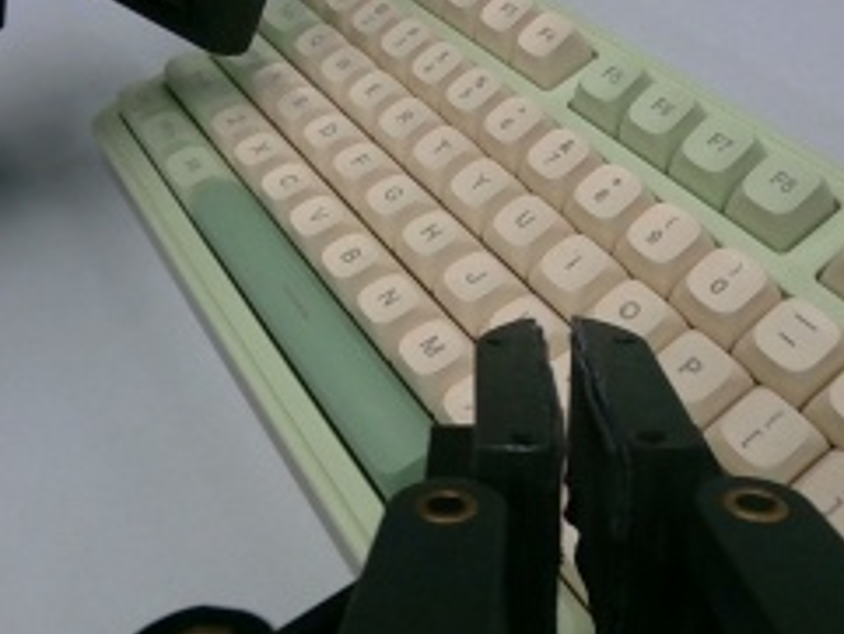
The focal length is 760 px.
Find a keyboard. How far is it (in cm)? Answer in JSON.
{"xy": [422, 176], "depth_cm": 20.9}
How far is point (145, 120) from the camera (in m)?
0.25
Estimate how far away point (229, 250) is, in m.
0.21
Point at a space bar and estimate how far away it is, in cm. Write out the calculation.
Pixel: (372, 411)
Edges: (285, 348), (343, 308)
Size in pixels = √((343 − 285)² + (348 − 308)²) = 70 px
Physical size ≈ 1.7 cm
Distance from the camera = focal length × physical size / size in pixels = 760 × 1.7 / 70 = 18.5 cm
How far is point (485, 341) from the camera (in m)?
0.10
